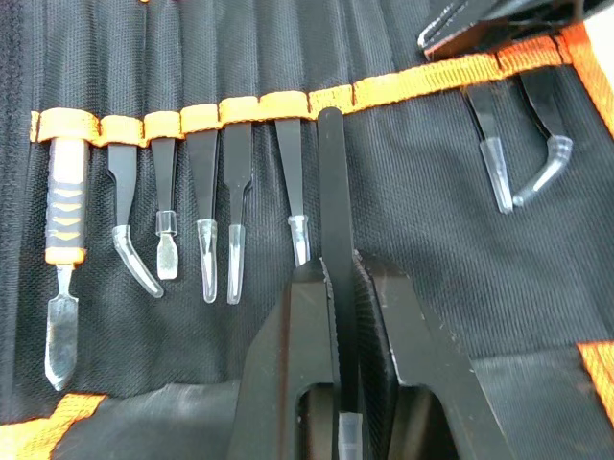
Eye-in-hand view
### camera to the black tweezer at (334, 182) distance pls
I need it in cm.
About 10.9 centimeters.

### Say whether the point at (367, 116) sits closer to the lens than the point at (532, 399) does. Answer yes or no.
No.

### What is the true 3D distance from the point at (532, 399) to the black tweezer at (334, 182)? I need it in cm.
approx 7.7 centimeters

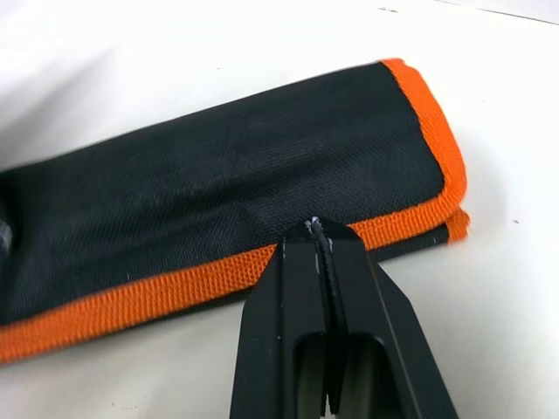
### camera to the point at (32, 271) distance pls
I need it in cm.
About 10.5 centimeters.

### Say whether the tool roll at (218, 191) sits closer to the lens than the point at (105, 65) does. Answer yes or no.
Yes.

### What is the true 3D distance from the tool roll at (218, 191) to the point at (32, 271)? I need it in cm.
approx 6.2 centimeters

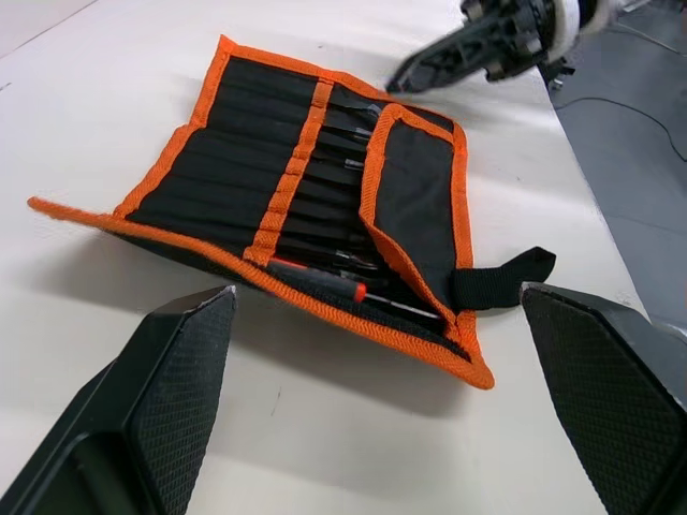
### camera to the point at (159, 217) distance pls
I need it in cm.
About 18.7 centimeters.

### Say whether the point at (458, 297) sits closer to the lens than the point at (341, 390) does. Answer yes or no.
No.

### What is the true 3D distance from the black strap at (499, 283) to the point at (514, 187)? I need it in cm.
approx 9.7 centimeters

